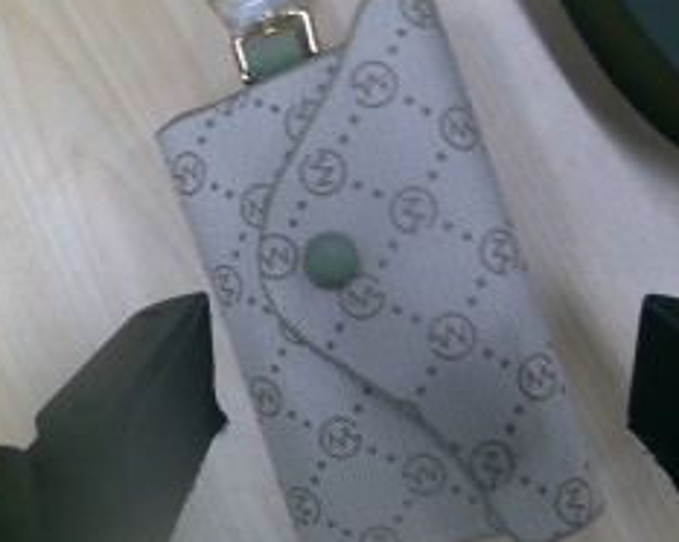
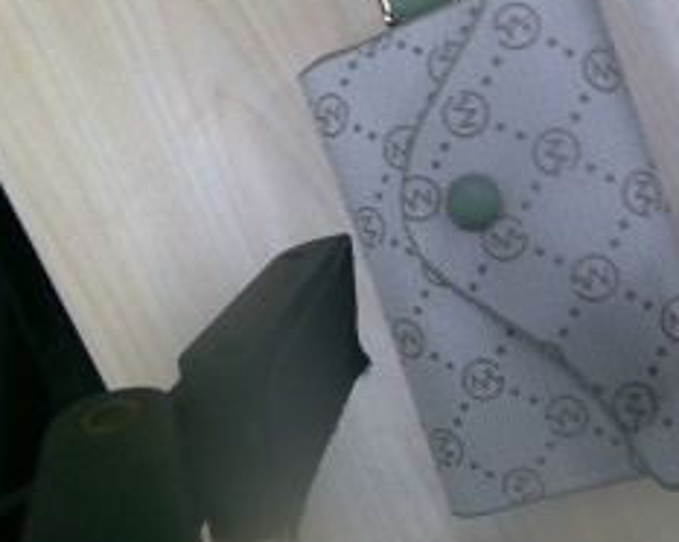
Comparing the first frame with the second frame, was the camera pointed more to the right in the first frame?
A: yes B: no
A
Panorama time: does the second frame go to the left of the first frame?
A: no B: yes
B
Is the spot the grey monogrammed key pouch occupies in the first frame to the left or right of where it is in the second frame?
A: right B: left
B
